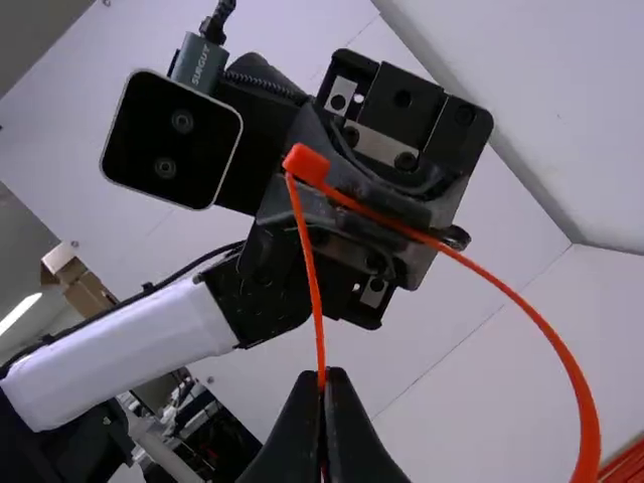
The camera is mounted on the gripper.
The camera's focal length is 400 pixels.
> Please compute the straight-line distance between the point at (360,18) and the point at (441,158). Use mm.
728 mm
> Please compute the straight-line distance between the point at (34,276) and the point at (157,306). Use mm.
3801 mm
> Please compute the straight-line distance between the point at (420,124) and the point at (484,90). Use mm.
656 mm
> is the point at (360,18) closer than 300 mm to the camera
no
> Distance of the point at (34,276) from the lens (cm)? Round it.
327 cm
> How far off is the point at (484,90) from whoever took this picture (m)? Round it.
0.72 m
